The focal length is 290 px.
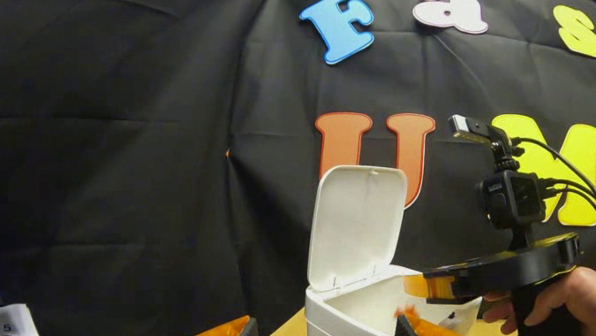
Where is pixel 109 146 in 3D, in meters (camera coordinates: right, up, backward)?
(-0.486, 0.081, -0.608)

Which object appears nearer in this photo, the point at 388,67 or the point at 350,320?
the point at 350,320

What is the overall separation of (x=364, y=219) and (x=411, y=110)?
418 millimetres

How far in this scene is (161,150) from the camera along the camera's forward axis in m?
0.696

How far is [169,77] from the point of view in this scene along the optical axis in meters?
0.695

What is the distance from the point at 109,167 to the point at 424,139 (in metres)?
0.792

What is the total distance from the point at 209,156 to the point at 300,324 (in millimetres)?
581

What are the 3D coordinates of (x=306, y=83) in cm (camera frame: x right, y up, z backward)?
(2.0, 27.5, -77.6)

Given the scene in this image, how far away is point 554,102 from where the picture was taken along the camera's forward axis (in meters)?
0.486

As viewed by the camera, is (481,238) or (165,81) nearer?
(481,238)

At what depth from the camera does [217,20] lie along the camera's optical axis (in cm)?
76.4

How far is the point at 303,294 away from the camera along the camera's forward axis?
0.797 metres

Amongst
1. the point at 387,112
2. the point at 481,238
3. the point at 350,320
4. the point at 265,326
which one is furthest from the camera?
the point at 265,326

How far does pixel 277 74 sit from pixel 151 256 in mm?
685

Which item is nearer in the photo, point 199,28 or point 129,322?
point 129,322

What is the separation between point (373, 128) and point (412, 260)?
0.390m

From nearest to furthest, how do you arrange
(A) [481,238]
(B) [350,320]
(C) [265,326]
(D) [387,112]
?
1. (B) [350,320]
2. (A) [481,238]
3. (D) [387,112]
4. (C) [265,326]

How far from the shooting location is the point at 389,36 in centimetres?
68.8

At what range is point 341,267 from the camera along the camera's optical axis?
13.96 inches

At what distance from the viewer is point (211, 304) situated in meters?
0.752

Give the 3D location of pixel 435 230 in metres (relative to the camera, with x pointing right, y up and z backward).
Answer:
(0.330, -0.164, -0.603)

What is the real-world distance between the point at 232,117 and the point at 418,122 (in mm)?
530

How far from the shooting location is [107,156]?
1.989ft
